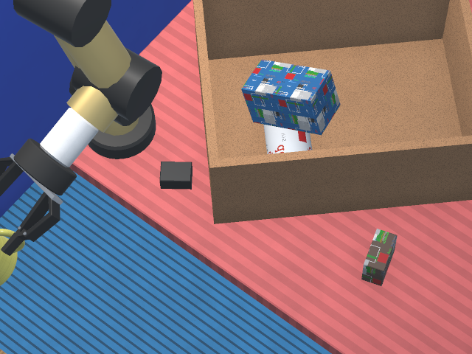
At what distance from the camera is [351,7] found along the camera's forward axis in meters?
2.14

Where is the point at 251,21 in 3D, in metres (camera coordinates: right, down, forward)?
(0.024, -0.235, 2.145)

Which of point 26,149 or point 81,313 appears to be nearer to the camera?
point 26,149

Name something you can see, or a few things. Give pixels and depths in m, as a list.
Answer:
- box (291,96): 2.002 m

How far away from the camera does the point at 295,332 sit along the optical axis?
2.82 m

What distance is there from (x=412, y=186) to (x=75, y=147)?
489 mm

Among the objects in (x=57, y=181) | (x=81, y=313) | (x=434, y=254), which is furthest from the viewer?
(x=81, y=313)

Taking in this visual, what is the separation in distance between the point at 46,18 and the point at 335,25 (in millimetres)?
564

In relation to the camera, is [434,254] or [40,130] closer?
[434,254]

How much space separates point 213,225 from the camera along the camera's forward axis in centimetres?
208.8

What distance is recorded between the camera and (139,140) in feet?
6.96

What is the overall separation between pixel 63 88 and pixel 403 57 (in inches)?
35.18

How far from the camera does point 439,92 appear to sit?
218.7 centimetres

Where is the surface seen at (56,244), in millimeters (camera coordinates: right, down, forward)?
(-371, 139, 2930)

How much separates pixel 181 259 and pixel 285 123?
35.74 inches

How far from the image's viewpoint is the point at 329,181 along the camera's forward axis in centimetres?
200.8

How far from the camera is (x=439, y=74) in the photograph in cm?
220.3

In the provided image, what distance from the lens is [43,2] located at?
1.76m
